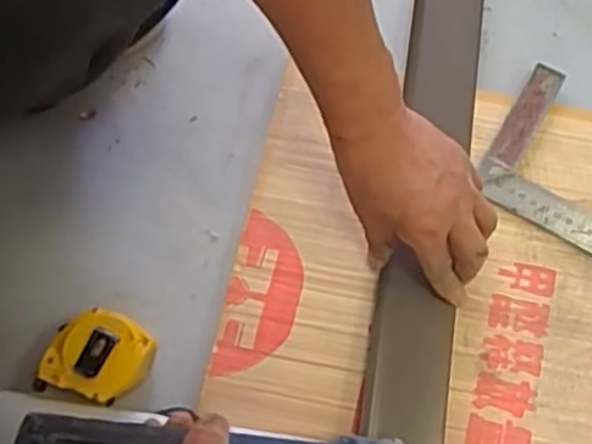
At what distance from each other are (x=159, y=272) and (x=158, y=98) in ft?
0.491

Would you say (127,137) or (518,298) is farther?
(127,137)

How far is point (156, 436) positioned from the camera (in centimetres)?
44.6

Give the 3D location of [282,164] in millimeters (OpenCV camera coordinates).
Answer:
(-10, -46, 607)

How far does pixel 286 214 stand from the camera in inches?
23.43

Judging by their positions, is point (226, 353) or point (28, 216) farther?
point (28, 216)

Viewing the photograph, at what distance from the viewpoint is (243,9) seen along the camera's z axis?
0.671 meters

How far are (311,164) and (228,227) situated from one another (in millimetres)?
82

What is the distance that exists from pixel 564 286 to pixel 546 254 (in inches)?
1.08

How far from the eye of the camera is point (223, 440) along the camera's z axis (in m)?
0.438

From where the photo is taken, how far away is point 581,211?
573mm

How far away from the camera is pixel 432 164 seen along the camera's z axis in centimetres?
49.5

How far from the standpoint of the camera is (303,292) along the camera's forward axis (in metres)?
0.577

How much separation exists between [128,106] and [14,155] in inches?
3.90

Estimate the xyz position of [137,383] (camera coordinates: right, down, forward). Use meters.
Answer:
(-0.113, 0.116, 0.569)

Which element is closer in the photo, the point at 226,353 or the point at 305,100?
the point at 226,353

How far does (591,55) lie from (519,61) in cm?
6.2

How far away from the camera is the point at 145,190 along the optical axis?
62.9cm

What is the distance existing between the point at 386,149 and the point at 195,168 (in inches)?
7.90

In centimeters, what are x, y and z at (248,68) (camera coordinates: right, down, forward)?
(-4.0, -12.9, 65.1)

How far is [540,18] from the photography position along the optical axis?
0.640 m
